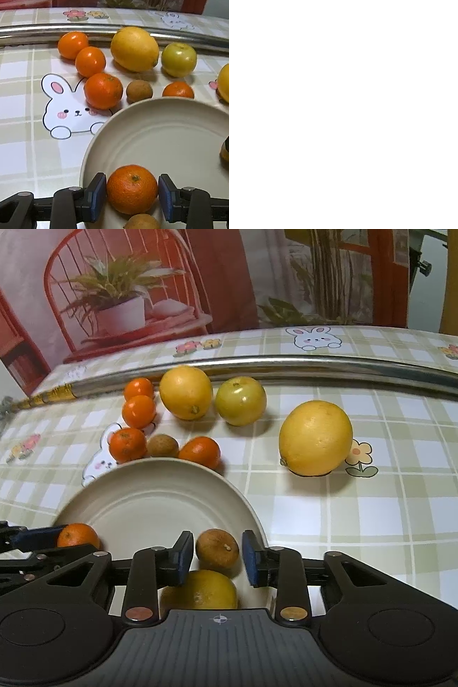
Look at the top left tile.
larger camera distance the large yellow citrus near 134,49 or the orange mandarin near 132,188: The large yellow citrus
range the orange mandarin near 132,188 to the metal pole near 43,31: 22.8 centimeters
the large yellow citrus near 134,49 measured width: 5.9 centimeters
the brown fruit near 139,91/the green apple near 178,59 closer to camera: The brown fruit
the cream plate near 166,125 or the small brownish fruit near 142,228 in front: The small brownish fruit
